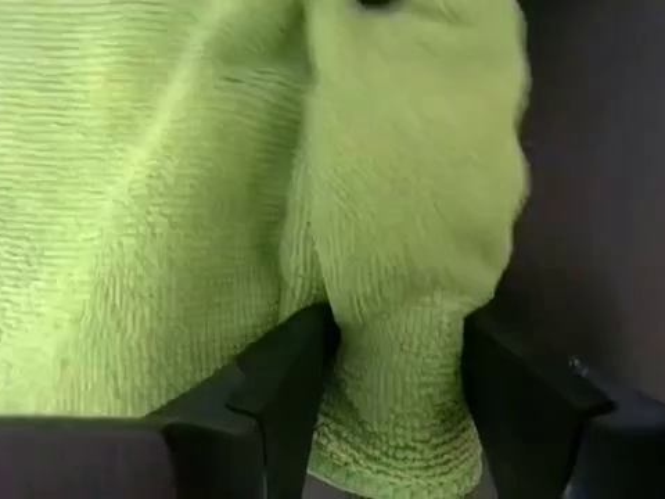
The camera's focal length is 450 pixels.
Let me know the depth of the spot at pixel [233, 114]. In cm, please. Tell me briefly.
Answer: 10.2 centimeters, roughly.
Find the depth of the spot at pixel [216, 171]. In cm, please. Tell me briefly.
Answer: Roughly 10.1 centimeters from the viewpoint.
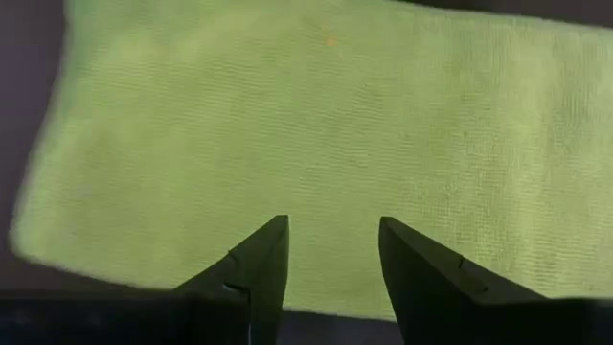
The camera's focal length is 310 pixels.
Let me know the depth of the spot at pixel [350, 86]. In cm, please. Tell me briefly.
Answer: 15.2 centimeters, roughly.
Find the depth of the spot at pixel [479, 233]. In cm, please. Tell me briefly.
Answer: Roughly 14.6 centimeters from the viewpoint.
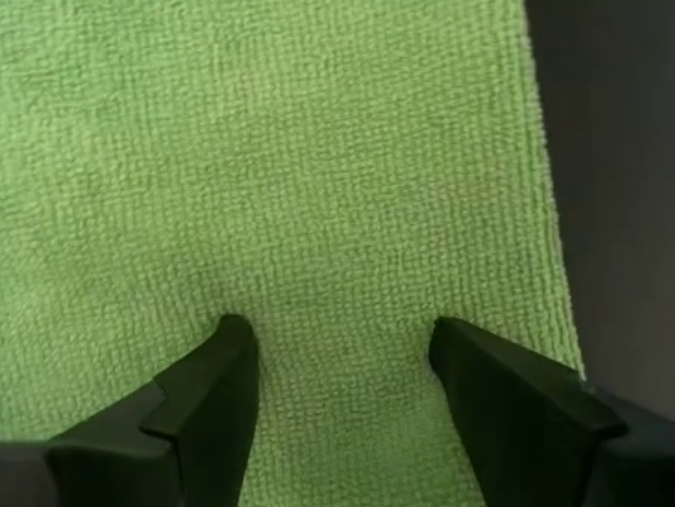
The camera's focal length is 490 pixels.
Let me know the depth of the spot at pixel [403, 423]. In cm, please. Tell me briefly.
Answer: 11.0 centimeters, roughly.
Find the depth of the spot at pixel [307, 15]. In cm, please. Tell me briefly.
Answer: Roughly 10.5 centimeters from the viewpoint.
